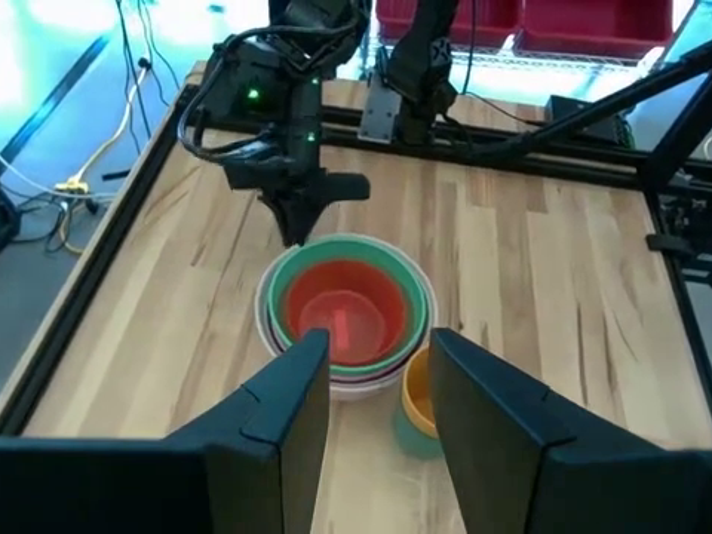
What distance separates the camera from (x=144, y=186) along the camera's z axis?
0.658m

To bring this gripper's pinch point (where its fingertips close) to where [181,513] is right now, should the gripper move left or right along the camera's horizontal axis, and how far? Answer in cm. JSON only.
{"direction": "left", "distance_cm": 1.8}

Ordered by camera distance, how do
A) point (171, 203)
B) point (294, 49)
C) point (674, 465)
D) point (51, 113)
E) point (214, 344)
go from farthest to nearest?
point (51, 113) > point (171, 203) > point (214, 344) > point (294, 49) > point (674, 465)

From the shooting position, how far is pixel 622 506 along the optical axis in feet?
0.149

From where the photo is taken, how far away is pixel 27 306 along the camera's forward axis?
140.9cm

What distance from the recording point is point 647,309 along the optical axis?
0.629 metres

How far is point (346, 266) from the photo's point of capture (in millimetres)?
514

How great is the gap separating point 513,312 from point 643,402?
6.62 inches

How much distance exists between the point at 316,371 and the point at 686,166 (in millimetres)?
892

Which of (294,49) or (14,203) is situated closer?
(294,49)

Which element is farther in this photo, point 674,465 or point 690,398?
point 690,398

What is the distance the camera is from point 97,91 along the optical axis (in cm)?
201.0

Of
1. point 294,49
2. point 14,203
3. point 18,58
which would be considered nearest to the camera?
point 294,49

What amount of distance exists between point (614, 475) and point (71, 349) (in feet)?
1.930

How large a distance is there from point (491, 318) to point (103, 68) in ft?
7.246

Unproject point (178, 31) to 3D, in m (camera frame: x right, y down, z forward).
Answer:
(-0.836, -1.106, 2.219)

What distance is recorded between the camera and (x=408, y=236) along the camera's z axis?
660 millimetres

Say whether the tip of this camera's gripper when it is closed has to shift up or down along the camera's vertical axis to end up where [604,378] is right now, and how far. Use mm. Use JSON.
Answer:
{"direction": "down", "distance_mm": 108}

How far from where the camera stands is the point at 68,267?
1.498 metres

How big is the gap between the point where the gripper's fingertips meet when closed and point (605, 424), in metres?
0.053

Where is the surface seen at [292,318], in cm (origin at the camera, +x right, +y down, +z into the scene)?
(-6.5, 5.2, 48.6)

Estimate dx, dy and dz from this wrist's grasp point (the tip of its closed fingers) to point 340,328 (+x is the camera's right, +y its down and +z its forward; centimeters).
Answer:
(-2.2, 4.4, 39.5)

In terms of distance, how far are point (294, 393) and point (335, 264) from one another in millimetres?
441

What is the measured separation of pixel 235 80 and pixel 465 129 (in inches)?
17.63

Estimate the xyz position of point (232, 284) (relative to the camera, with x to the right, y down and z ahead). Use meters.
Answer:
(-0.154, 0.021, 0.589)

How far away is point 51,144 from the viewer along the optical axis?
70.92 inches

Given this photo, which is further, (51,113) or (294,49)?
(51,113)
